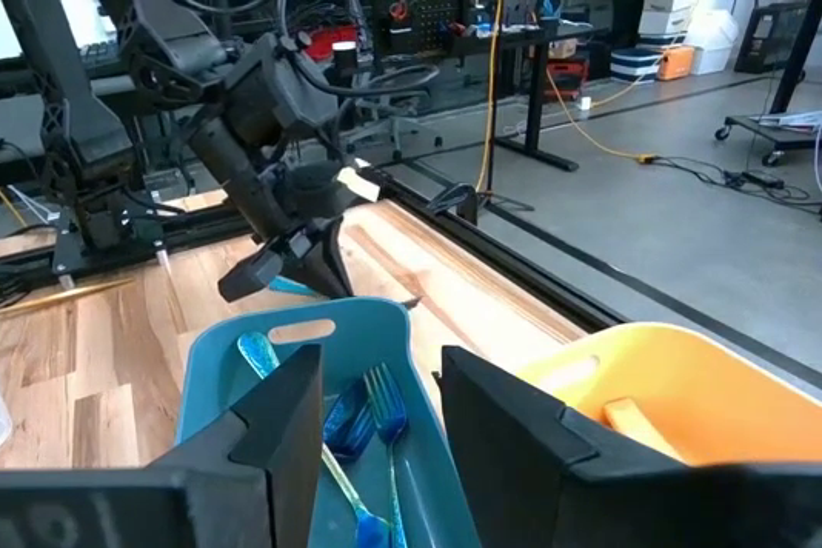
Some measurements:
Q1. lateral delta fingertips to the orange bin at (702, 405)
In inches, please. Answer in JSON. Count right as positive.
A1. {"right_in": 8}

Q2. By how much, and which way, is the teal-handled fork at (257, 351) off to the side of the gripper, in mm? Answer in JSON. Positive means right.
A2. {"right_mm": -66}

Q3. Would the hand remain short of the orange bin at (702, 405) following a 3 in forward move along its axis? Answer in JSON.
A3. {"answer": true}

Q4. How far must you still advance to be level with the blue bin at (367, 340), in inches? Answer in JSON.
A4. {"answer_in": 9}

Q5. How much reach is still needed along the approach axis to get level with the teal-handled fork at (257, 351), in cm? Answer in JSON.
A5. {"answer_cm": 20}

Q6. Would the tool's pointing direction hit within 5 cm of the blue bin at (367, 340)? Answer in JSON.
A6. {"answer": false}

